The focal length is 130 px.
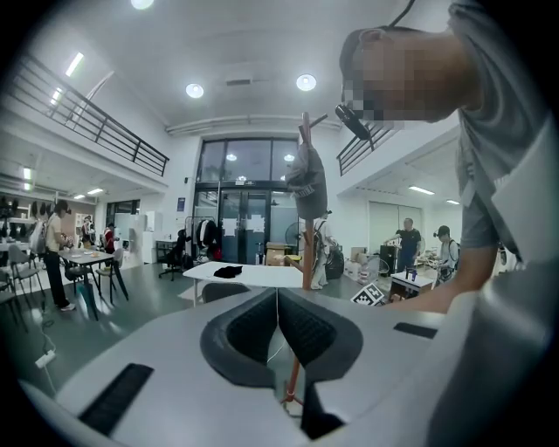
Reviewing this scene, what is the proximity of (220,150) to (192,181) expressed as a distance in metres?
1.51

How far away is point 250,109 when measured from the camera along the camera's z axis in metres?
3.46

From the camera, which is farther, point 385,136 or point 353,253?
point 353,253

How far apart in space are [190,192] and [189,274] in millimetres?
3775

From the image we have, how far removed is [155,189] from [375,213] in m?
7.52

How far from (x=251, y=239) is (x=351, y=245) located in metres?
3.27

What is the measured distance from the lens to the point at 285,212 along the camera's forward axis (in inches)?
163.75

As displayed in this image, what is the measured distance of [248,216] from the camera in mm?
4141

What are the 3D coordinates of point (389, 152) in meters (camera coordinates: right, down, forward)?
(1.999, -1.248, 1.694)

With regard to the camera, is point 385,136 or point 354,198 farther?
point 354,198

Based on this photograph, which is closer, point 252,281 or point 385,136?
point 252,281

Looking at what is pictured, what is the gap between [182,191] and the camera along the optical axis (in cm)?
385.7

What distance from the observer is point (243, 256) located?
409.3 centimetres

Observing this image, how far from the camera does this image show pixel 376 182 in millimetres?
3166

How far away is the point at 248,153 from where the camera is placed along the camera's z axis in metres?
4.27

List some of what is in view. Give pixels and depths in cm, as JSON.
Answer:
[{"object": "rack", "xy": [305, 218], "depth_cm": 47.1}]

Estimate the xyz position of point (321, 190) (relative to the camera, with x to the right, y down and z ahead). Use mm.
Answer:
(153, -109, 412)

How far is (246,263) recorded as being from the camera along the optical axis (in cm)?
409.3
